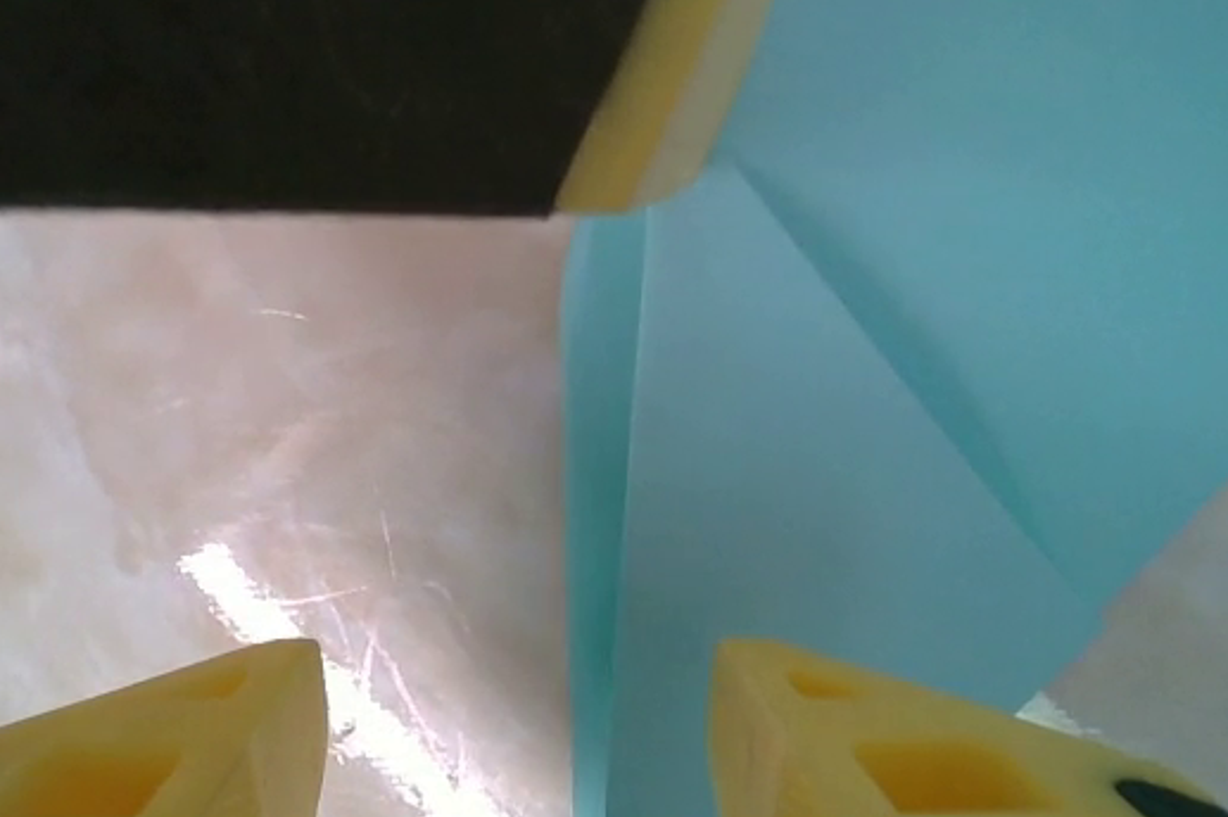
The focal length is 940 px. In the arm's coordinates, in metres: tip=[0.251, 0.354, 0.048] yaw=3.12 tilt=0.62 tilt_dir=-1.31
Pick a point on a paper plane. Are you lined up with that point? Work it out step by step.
Paper plane: pixel (870, 466)
Spot straight below the gripper: (573, 617)
Offset right in the image ≈ 0.041 m
Offset up in the image ≈ 0.021 m
Image right, in the arm's axes = (cos(yaw), sin(yaw)) = (cos(3.12), sin(3.12)) = (-1.000, 0.022)
Image up, in the arm's axes = (-sin(yaw), cos(yaw)) = (-0.022, -1.000)
Move = offset right × image right + offset up × image up = 0.041 × (-1.000, 0.022) + 0.021 × (-0.022, -1.000) = (-0.041, -0.020) m
New position = tip + move = (0.251, 0.354) + (-0.041, -0.020) = (0.210, 0.334) m
Length of the move = √((-0.041)² + (-0.020)²) = 0.046 m
Lined up (within 0.02 m)? 0.046 ≥ 0.02, so no
